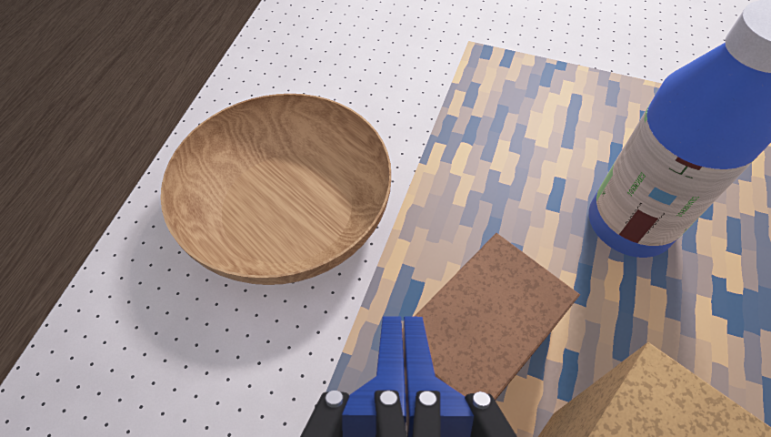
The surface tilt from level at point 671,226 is 90 deg.
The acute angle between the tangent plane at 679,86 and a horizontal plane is 64 deg.
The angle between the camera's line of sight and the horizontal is 57 deg.
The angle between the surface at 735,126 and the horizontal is 64 deg.
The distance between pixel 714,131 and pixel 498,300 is 12 cm.
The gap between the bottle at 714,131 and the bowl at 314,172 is 13 cm.
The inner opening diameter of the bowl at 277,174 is 14 cm.
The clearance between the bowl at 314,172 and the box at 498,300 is 6 cm.
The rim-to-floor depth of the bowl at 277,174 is 3 cm.
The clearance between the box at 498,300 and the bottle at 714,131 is 7 cm.
